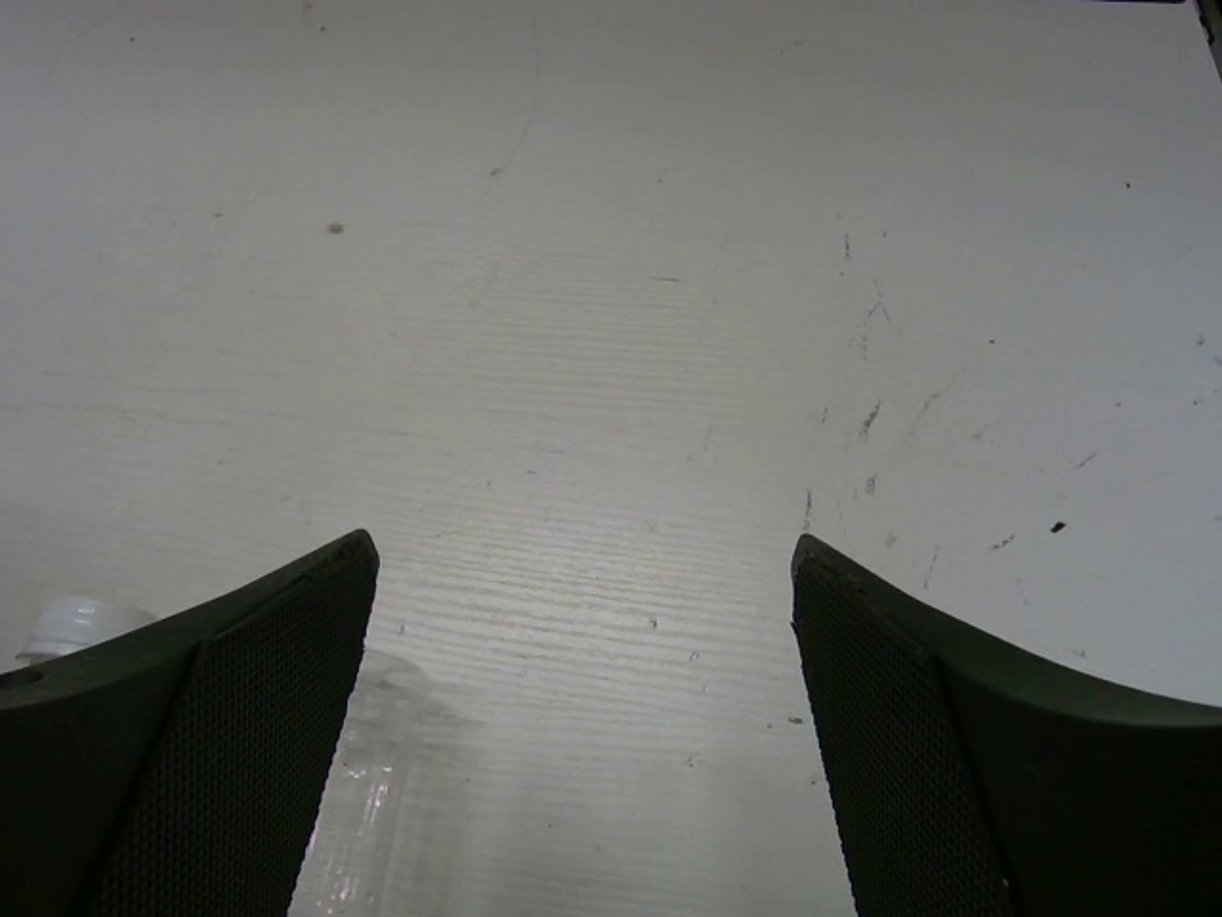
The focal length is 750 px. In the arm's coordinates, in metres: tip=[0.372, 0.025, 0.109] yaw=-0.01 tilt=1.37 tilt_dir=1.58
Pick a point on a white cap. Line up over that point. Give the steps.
White cap: pixel (73, 621)
Where the gripper would land: (605, 665)
Error right in the image ≈ -0.175 m
Error up in the image ≈ 0.012 m
Image right, in the arm's axes = (cos(yaw), sin(yaw)) = (cos(-0.01), sin(-0.01)) = (1.000, -0.010)
Image up, in the arm's axes = (-sin(yaw), cos(yaw)) = (0.010, 1.000)
Move = error right * image right + error up * image up = -0.175 * (1.000, -0.010) + 0.012 * (0.010, 1.000) = (-0.175, 0.014) m
Target = tip + move = (0.372, 0.025) + (-0.175, 0.014) = (0.197, 0.039) m
Length of the move = sqrt((-0.175)^2 + 0.014^2) = 0.176 m
Lined up already (within 0.02 m)? 0.176 >= 0.02, so no
